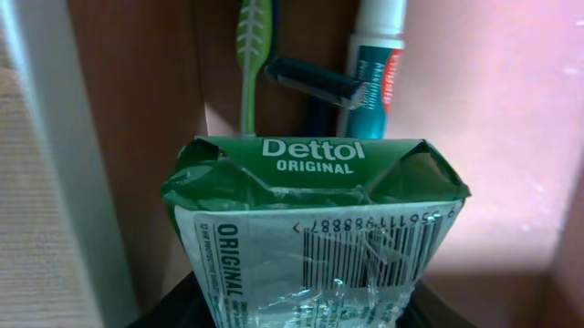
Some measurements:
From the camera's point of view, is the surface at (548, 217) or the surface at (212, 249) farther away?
the surface at (548, 217)
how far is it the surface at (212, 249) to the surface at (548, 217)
18.6 cm
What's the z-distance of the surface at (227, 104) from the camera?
13.4 cm
